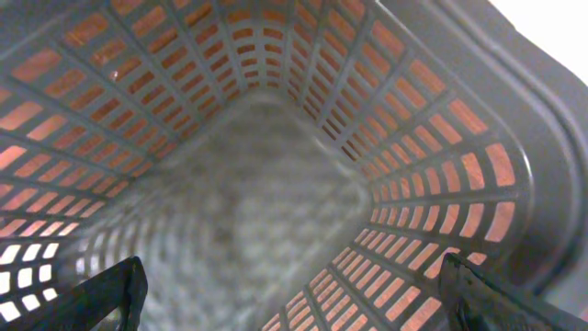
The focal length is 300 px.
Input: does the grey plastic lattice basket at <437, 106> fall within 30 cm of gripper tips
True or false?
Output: true
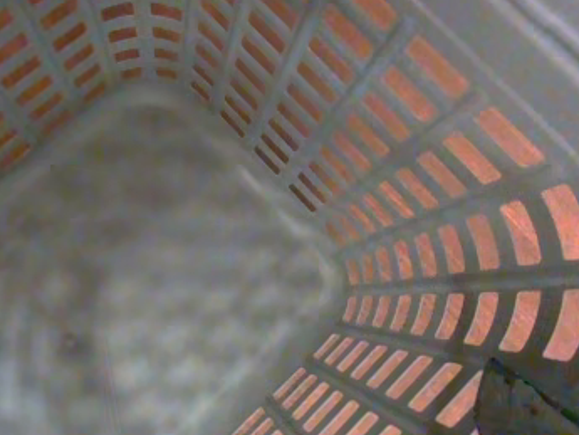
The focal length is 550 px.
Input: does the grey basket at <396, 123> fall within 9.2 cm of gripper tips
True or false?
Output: false
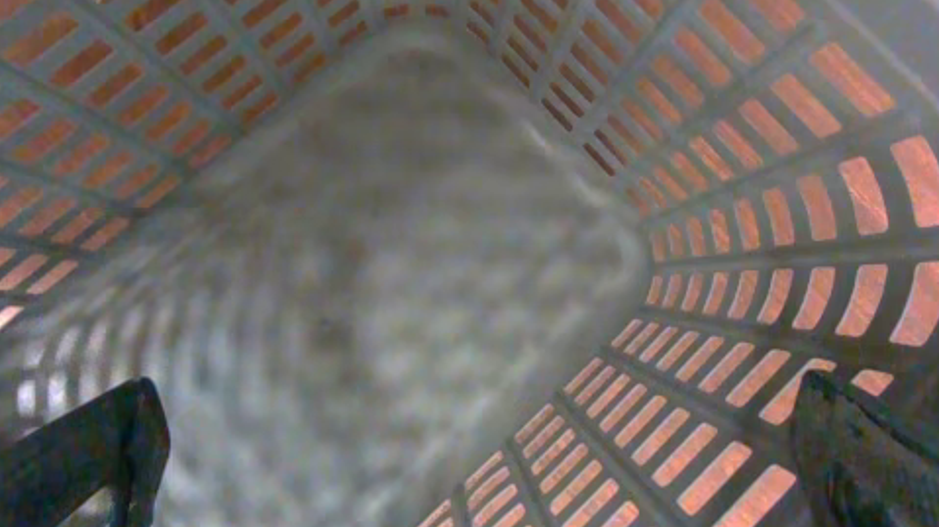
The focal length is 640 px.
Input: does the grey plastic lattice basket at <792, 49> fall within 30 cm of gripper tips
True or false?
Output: true
